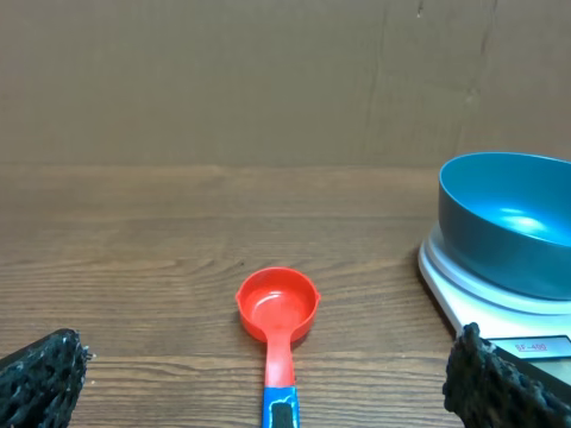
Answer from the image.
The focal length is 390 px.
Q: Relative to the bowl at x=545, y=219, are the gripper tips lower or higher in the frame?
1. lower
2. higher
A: 1
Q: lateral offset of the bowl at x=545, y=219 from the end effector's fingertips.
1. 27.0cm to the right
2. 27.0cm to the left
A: 1
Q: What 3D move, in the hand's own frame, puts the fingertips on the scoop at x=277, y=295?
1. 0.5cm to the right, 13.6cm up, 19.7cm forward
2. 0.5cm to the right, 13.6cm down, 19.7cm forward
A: 2
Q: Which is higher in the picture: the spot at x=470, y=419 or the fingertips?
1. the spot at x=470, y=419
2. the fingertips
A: 2
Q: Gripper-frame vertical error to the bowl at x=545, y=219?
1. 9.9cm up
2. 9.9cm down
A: 2
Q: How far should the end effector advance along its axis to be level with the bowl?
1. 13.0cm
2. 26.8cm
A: 2
